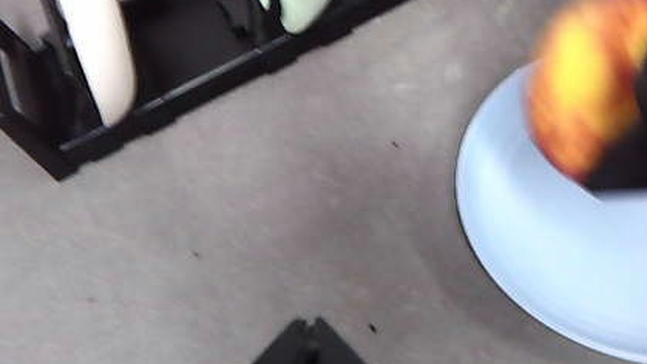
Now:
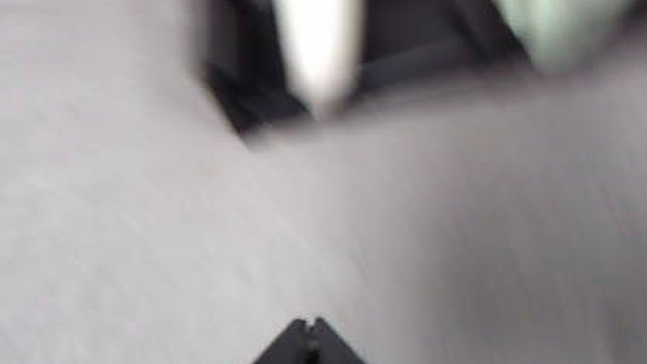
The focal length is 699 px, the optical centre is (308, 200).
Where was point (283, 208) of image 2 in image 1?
[109, 226]
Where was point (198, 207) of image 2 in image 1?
[25, 250]
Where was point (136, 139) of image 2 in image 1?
out of view
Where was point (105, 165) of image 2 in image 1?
out of view
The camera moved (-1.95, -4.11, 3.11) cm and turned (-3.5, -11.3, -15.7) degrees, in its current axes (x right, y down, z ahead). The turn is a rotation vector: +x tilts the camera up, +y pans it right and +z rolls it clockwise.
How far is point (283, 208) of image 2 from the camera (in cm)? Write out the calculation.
In image 1: (109, 226)
Lens distortion: small
Corrected for the turn = (109, 226) rotated by (3.5, 11.3, 15.7) degrees = (256, 149)
Shift in y = 149 − 208 = -59 px
Pixels from centre = 149 − 200 = -51 px
Depth = (focal length × move down − pixels from centre × move ahead) ÷ shift = (699 × (-4.11) − (-51) × 3.11) ÷ (-59) = (-2872.89 − (-158.61)) ÷ (-59) = -2714.28 ÷ (-59) = 46.0 cm
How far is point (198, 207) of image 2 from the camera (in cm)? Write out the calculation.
In image 1: (25, 250)
Lens distortion: small
Corrected for the turn = (25, 250) rotated by (3.5, 11.3, 15.7) degrees = (177, 150)
Shift in y = 150 − 207 = -57 px
Pixels from centre = 150 − 200 = -50 px
Depth = (focal length × move down − pixels from centre × move ahead) ÷ shift = (699 × (-4.11) − (-50) × 3.11) ÷ (-57) = (-2872.89 − (-155.5)) ÷ (-57) = -2717.39 ÷ (-57) = 47.7 cm
